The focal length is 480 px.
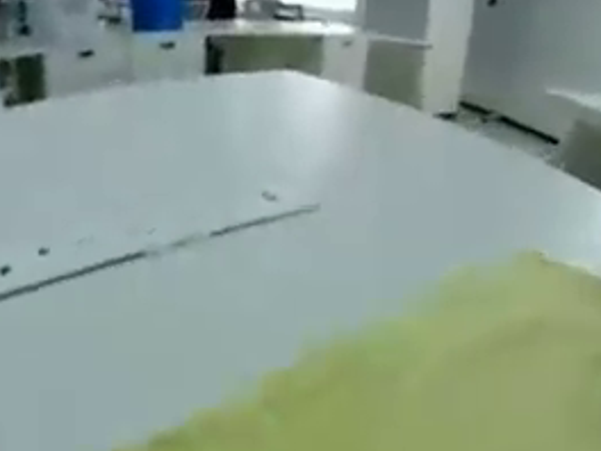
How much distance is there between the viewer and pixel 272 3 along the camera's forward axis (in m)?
4.36

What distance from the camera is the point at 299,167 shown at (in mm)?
519

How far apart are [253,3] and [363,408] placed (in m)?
4.75

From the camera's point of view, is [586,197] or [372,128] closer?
[586,197]

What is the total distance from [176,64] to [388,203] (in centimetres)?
210.9

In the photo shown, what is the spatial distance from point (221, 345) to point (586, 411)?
0.716 feet

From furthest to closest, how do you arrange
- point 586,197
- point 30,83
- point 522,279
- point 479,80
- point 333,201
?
1. point 479,80
2. point 30,83
3. point 586,197
4. point 333,201
5. point 522,279

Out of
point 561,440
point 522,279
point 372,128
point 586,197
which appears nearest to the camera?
point 561,440

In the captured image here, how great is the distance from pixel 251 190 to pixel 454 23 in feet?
14.72

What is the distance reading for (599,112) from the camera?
1.76 m

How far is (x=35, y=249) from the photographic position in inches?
12.82

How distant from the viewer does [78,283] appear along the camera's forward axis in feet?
0.97

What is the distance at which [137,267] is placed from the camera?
1.041 ft

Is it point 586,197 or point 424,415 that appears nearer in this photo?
point 424,415

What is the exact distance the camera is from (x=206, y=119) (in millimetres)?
662

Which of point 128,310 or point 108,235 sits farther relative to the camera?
point 108,235

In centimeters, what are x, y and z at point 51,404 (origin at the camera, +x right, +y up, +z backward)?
(-12.2, -8.5, -20.2)

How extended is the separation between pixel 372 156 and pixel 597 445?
1.417ft

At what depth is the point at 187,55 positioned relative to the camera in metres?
2.31

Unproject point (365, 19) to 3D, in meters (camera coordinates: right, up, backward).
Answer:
(0.698, 2.118, -4.611)

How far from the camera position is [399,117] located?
795 millimetres

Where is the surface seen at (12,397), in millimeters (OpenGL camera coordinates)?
(-145, -83, -200)

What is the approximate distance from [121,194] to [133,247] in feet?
0.33
